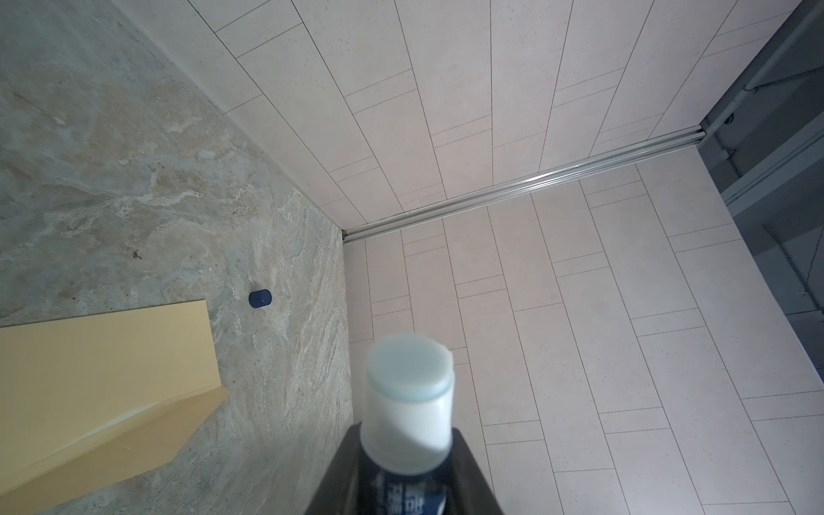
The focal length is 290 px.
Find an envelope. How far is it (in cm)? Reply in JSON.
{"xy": [106, 356], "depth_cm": 27.6}
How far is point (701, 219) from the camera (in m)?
0.664
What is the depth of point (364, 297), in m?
0.863
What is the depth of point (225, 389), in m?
0.391
